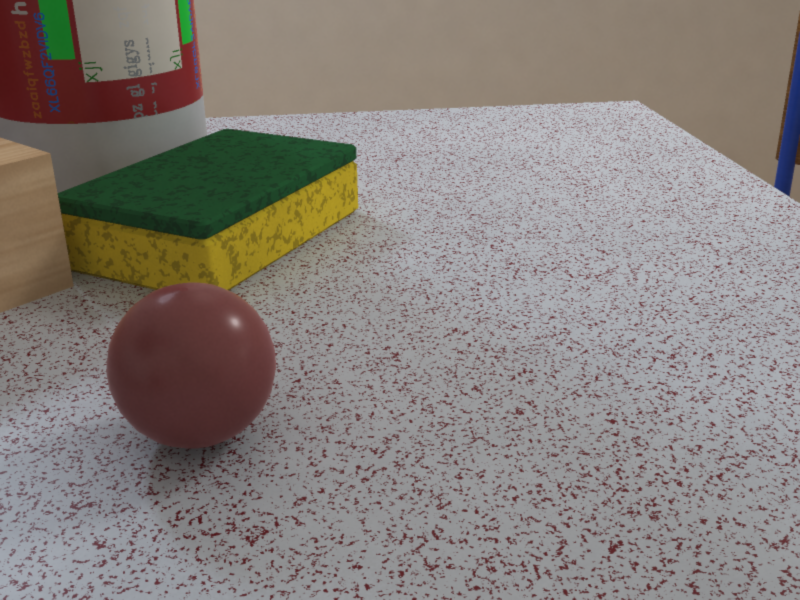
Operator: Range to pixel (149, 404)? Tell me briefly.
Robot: It's roughly 0.206 meters from the lens.
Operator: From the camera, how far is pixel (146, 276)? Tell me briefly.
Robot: Approximately 0.309 meters.
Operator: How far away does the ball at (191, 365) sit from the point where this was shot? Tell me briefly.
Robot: 0.204 meters or so.
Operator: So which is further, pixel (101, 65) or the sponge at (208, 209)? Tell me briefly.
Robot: Pixel (101, 65).
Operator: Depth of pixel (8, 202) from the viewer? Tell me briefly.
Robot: About 0.290 meters.
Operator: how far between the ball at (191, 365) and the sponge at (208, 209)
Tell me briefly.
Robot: Close to 0.108 meters.
